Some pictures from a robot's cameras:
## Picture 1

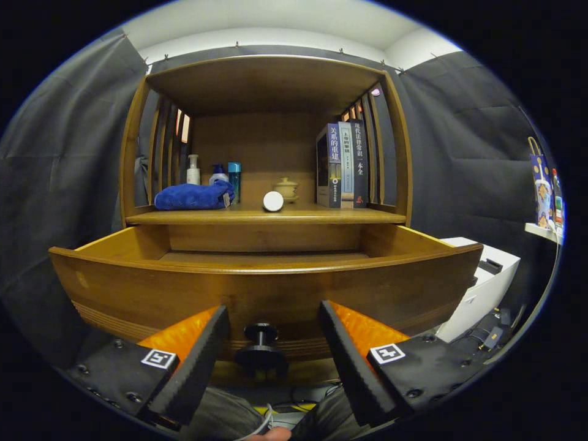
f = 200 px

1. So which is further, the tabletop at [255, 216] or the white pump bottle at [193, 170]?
white pump bottle
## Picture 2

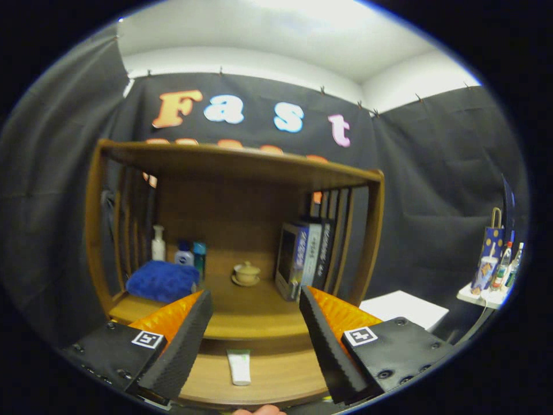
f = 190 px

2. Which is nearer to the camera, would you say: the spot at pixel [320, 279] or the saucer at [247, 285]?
spot at pixel [320, 279]
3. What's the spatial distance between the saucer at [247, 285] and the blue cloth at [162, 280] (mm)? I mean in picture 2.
285
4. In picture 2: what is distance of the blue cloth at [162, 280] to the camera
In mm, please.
385
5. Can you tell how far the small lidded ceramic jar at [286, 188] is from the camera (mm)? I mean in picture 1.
622
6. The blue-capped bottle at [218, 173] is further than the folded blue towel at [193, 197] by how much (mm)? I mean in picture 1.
206
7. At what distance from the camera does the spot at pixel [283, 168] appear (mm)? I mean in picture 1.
697
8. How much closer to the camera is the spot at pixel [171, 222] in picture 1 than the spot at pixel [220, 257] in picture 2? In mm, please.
355
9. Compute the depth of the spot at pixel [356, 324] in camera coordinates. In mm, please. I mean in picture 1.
108
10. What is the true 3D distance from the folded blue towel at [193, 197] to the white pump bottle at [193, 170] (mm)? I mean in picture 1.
243
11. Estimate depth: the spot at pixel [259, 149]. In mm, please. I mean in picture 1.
673
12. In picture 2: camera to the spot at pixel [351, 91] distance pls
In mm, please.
1699
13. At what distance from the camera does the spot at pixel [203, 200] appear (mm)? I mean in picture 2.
662
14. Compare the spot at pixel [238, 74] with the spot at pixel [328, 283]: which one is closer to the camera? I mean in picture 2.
spot at pixel [328, 283]
